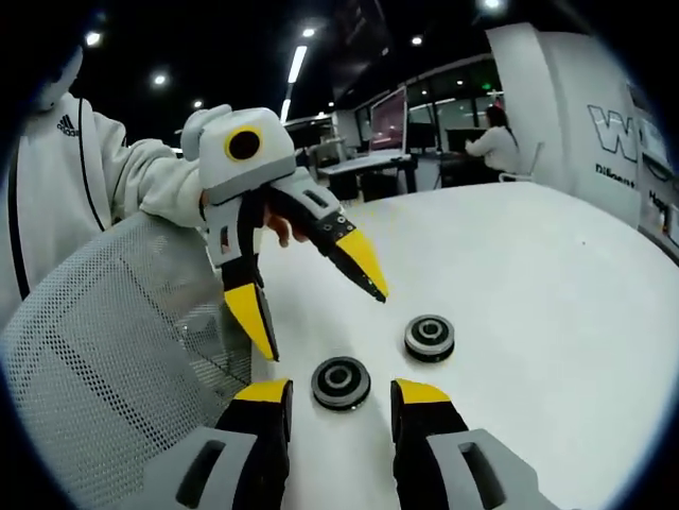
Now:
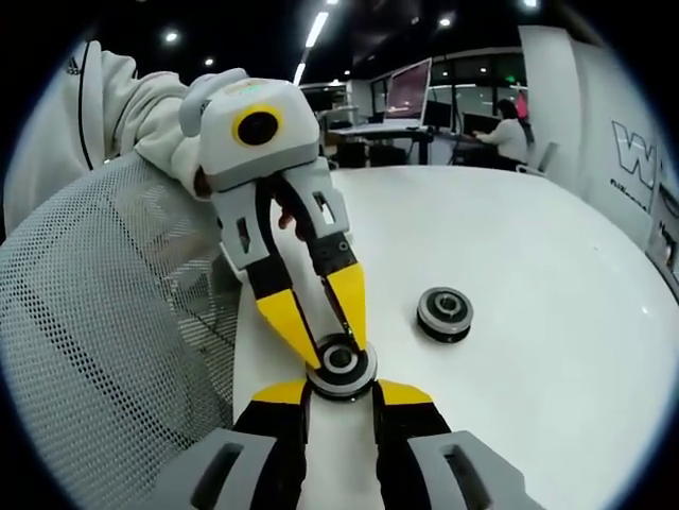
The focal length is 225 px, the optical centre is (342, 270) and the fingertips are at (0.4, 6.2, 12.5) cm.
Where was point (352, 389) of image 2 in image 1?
[351, 399]
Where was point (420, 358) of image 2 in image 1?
[410, 377]
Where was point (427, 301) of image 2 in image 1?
[411, 329]
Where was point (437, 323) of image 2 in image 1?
[422, 347]
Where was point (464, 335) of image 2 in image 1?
[449, 353]
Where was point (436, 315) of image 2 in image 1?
[421, 340]
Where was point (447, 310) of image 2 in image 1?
[430, 335]
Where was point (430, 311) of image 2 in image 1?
[415, 338]
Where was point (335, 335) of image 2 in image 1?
[333, 359]
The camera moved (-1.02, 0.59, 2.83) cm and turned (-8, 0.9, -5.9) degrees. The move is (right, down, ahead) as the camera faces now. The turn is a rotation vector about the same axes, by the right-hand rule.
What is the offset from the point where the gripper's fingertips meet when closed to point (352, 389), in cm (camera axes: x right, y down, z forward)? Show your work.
Same point in image 1: (351, 399)
Lens distortion: too large to triangulate
Depth by eye ~ 10.8 cm
Right of the camera ~ 0.5 cm
Down from the camera ~ 6.4 cm
Offset = (right, down, depth) - fingertips = (0.5, 6.4, 10.8) - (0.4, 6.2, 12.5) = (0.1, 0.2, -1.7) cm
Between the fingers? yes
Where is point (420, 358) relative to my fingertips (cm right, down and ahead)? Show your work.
Same point in image 1: (410, 377)
Lens distortion: significant, but it mostly cancels in the depth
With the camera's turn undone = (410, 377) rotated by (8, -0.9, 5.9) degrees = (393, 346)
Disparity in x = 393 - 420 = -27 px
Pixels from centre = 393 - 342 = 51 px
Depth = (focal length * move right - pixels from centre * move ahead) / disparity = (225 * (-1.02) - 51 * 2.83) / (-27) = (-229.5 - 144.33) / (-27) = -373.83 / (-27) = 13.8 cm
Right of the camera ~ 5.3 cm
Down from the camera ~ 6.0 cm
Offset = (right, down, depth) - fingertips = (5.3, 6.0, 13.8) - (0.4, 6.2, 12.5) = (4.9, -0.2, 1.3) cm
Between the fingers? maybe
